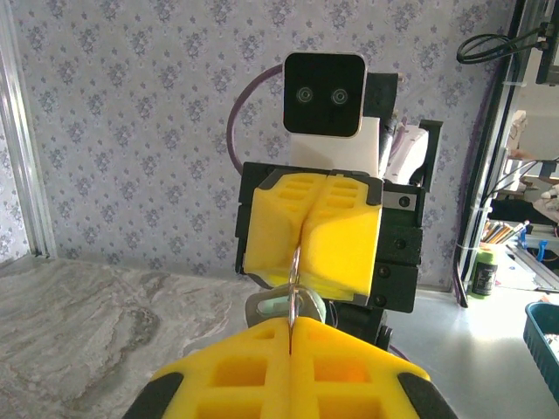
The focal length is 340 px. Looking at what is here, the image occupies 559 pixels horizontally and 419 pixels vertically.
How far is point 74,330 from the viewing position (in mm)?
585

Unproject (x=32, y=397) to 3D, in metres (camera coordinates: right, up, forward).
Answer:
(-0.340, -0.254, 0.460)

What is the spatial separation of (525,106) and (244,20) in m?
0.561

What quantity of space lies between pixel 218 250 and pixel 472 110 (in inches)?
24.74

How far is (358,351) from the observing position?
72 millimetres

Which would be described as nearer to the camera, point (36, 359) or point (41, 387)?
point (41, 387)

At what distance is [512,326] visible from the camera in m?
0.667

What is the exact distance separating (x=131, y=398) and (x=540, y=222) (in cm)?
141.1

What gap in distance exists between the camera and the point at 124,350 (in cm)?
54.9

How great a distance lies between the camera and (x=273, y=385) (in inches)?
2.38

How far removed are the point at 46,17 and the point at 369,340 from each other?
0.876m

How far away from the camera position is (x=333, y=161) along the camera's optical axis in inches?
7.84

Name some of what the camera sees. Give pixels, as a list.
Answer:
- key (264,305)
- keyring (296,278)

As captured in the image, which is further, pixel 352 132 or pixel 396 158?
pixel 396 158

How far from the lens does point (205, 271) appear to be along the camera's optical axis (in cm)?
86.4

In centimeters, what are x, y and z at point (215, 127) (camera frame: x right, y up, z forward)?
(-14.9, 17.9, 74.5)

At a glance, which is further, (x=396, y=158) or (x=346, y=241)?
(x=396, y=158)

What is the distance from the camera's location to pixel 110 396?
0.467 metres
